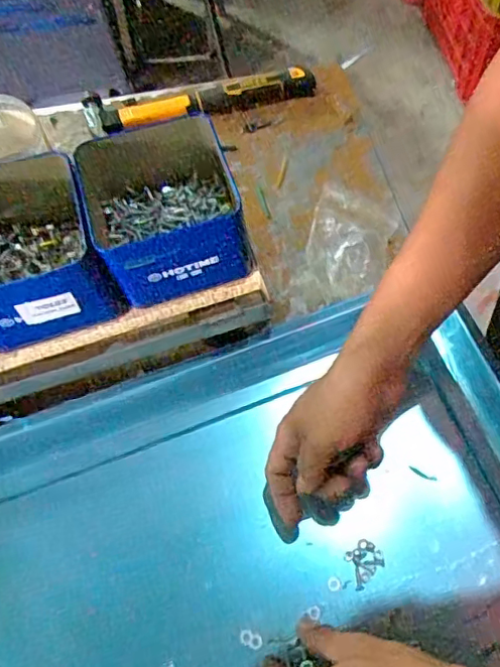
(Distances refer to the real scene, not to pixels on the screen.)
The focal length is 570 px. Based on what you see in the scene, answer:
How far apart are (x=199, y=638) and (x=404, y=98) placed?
1.73 m

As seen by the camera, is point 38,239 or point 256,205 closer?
point 38,239

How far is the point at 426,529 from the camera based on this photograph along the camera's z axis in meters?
0.51

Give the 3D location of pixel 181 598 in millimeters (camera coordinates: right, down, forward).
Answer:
(-56, 228, 515)

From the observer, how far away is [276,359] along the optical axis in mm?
538

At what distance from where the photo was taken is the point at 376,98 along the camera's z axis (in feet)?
5.79

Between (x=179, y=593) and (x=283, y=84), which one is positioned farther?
(x=283, y=84)

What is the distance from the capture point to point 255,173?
26.60 inches

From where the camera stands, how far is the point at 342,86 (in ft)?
5.74

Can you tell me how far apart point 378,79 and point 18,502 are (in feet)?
5.58

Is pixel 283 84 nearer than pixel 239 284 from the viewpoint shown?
No

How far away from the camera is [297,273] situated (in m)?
0.61

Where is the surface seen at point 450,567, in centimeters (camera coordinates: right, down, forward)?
(17.6, 20.5, 49.1)

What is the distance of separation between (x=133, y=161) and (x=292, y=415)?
0.830 feet

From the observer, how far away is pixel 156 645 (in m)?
0.51

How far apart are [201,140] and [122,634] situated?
42.9 centimetres

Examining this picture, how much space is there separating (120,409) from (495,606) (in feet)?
1.19

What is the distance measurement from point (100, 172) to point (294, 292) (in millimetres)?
217

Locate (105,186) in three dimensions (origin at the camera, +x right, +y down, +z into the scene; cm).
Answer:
(-12.3, -12.8, 50.5)

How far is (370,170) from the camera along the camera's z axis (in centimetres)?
66.9

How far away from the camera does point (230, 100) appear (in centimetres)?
70.4
